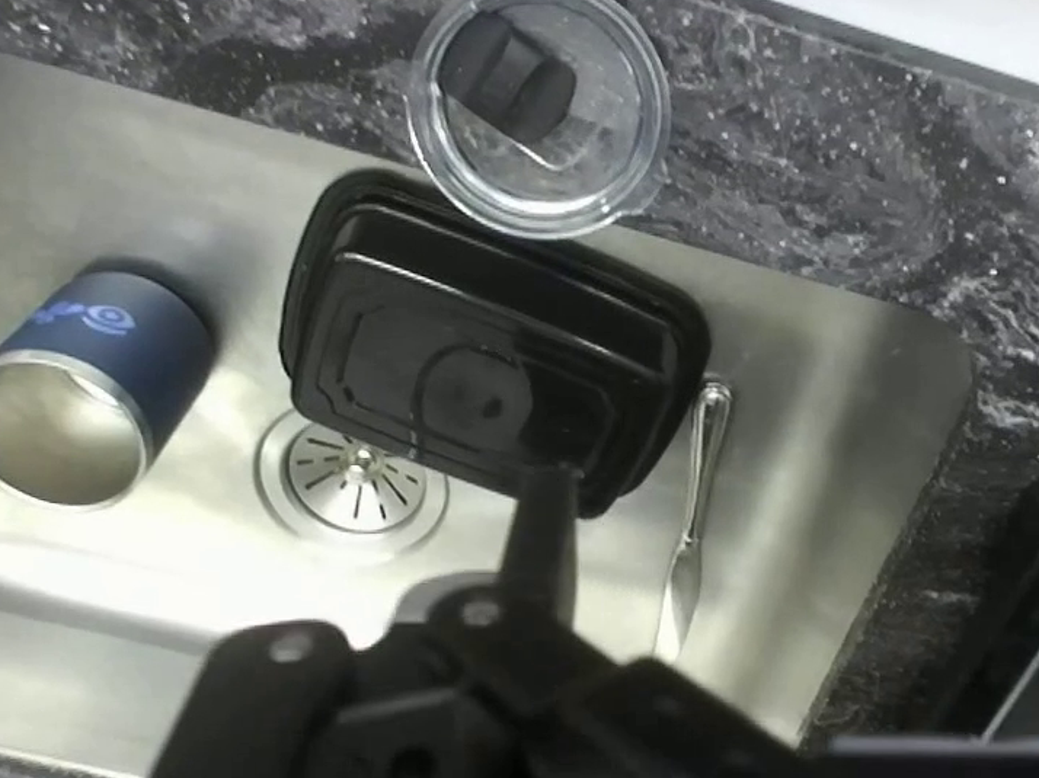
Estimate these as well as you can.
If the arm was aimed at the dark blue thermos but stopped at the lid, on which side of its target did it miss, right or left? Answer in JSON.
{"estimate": "right"}
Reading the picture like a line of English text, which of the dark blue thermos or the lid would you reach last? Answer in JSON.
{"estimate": "the lid"}
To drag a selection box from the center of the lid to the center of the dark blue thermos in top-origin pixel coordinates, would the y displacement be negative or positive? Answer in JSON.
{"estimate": "positive"}
